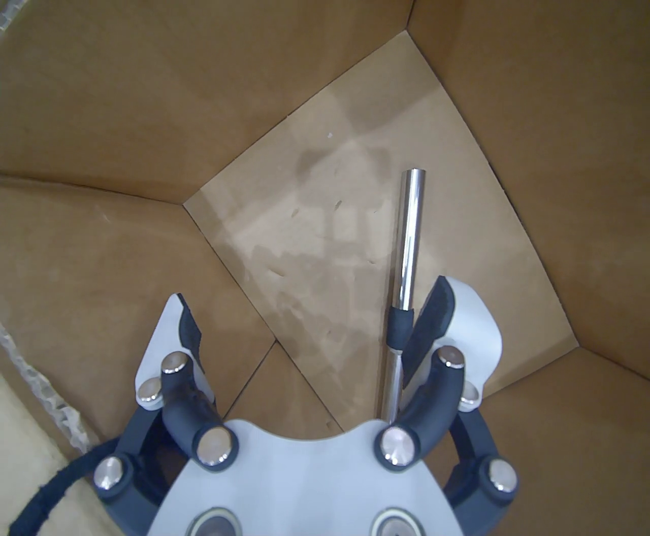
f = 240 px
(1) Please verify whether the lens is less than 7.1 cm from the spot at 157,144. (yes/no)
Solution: no
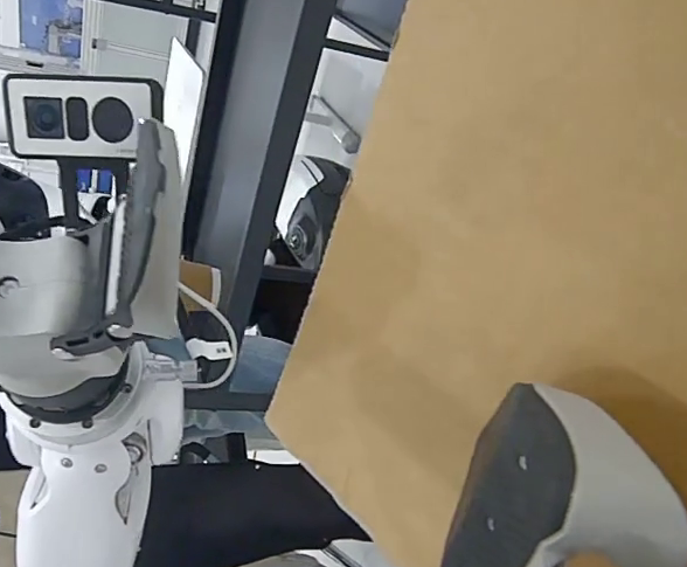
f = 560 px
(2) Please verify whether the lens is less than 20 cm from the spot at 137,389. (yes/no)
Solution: no
